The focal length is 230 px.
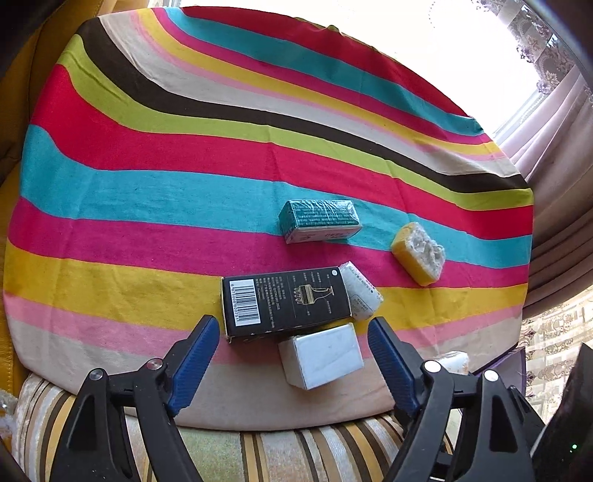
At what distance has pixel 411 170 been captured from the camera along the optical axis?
0.347 meters

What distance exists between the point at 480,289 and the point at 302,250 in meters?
0.315

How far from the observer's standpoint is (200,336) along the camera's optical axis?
9.3 centimetres

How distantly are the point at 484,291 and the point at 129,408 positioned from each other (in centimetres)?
48.6

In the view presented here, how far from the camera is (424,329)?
21.0 cm

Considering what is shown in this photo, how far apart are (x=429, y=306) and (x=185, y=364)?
0.250 meters

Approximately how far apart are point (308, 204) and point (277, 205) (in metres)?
0.039

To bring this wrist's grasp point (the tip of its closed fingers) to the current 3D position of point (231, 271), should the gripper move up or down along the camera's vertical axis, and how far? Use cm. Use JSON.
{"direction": "up", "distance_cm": 2.3}

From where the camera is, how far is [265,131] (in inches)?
10.40

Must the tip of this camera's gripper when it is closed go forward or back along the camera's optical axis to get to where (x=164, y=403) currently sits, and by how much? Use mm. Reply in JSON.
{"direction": "back", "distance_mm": 75}

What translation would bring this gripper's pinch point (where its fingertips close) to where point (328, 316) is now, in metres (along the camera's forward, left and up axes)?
(0.013, -0.023, -0.004)

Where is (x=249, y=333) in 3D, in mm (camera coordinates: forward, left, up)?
(124, 24, -44)

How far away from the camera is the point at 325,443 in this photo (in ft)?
0.430

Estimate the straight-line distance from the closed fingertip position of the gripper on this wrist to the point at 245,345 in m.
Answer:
0.052

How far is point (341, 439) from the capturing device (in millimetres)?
136

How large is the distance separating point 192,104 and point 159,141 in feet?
0.297

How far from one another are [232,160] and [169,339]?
0.185m

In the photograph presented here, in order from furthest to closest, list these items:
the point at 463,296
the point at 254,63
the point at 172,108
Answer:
the point at 254,63
the point at 463,296
the point at 172,108

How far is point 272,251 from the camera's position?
194 mm

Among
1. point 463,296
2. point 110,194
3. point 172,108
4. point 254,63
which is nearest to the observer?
point 110,194

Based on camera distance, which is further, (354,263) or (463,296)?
(463,296)

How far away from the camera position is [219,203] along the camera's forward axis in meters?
0.199

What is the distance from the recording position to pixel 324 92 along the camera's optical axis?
1.212ft

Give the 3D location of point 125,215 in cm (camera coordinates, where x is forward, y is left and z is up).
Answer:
(16.3, 15.1, 3.7)

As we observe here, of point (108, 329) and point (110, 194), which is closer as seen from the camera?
point (108, 329)

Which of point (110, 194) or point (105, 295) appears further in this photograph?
point (110, 194)

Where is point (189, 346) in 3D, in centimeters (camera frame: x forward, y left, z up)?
(8.5, 4.4, -3.8)
